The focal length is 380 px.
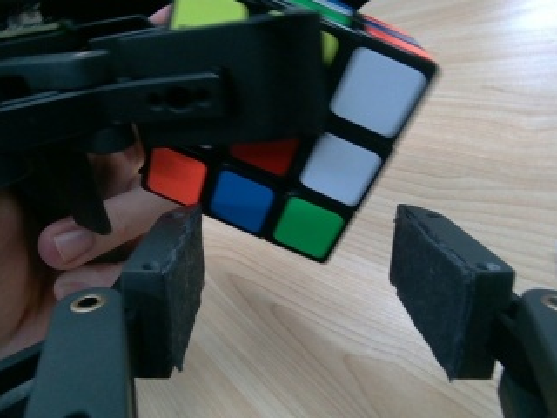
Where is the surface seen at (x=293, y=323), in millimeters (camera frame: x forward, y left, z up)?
(213, -8, -64)

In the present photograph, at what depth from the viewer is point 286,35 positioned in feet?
0.183

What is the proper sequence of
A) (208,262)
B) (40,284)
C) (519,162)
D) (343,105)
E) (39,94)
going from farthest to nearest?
(208,262)
(519,162)
(40,284)
(343,105)
(39,94)

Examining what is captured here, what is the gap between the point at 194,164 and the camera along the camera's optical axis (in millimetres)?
108

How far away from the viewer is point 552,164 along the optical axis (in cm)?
20.9

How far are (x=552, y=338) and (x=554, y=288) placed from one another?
11.7 cm

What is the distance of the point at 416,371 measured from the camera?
165 millimetres

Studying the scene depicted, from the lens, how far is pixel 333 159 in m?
0.099

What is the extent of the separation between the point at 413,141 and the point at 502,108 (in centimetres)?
6.0

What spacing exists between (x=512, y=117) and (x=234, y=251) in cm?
21.0

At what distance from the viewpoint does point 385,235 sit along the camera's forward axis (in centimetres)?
22.7

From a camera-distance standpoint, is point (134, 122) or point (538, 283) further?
point (538, 283)

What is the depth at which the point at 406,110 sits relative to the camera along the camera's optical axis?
90 millimetres

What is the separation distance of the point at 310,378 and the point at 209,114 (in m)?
0.161

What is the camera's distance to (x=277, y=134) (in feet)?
0.206

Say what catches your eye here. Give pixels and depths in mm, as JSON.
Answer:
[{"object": "cube", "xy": [308, 164], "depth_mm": 101}]

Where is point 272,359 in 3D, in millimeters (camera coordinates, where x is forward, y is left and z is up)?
(201, 4, -80)

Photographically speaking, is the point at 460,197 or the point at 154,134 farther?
the point at 460,197
